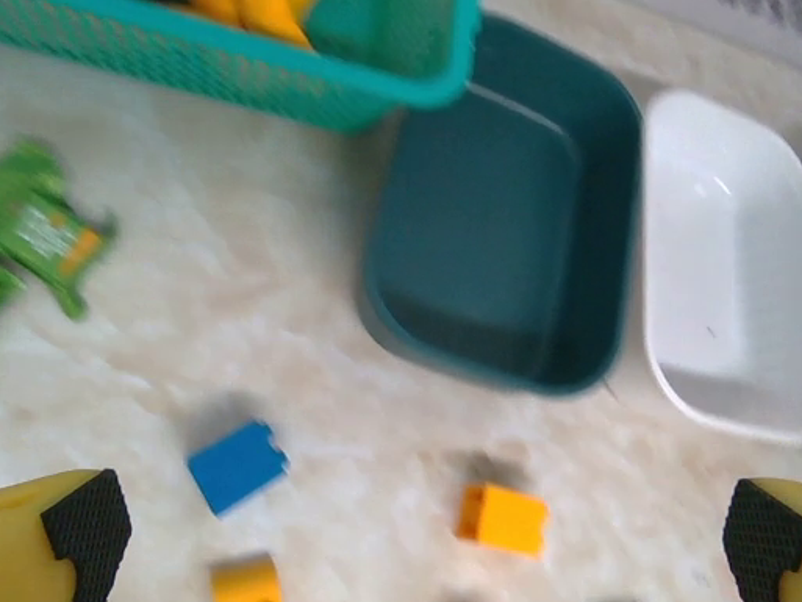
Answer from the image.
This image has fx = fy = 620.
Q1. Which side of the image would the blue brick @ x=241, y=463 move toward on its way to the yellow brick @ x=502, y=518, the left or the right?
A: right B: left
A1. A

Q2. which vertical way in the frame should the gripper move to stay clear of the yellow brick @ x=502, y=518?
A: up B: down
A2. A

